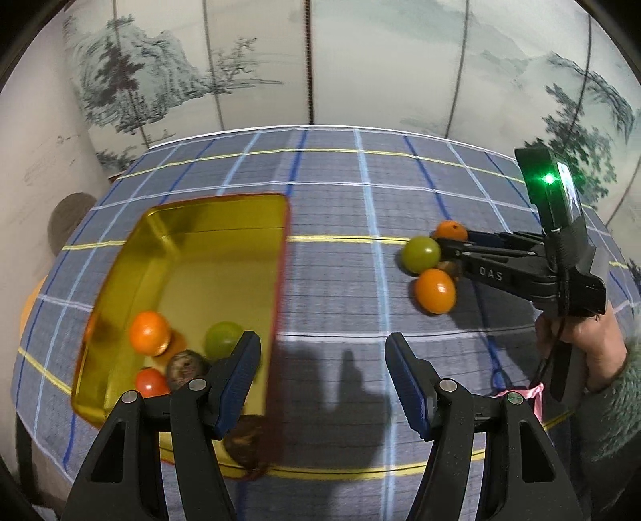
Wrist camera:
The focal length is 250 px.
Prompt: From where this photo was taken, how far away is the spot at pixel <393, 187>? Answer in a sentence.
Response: In camera coordinates, the spot at pixel <393, 187> has a depth of 31.9 cm.

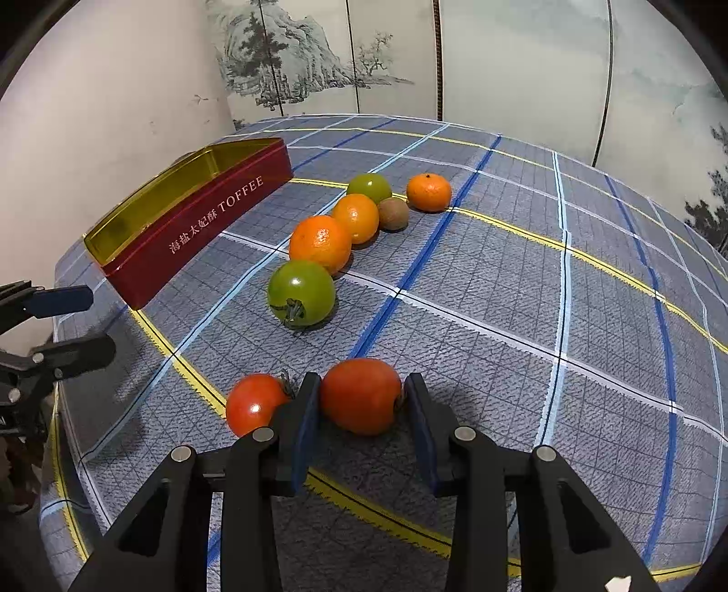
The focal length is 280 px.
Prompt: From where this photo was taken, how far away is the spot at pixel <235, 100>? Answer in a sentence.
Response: In camera coordinates, the spot at pixel <235, 100> has a depth of 126.2 cm.

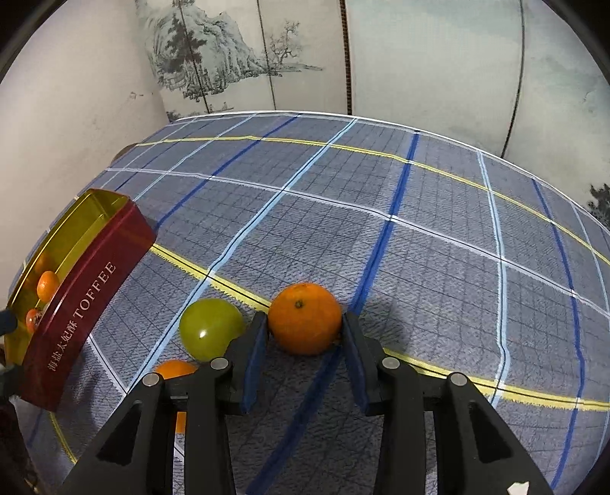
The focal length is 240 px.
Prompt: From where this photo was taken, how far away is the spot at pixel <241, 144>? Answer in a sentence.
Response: In camera coordinates, the spot at pixel <241, 144> has a depth of 30.7 cm.

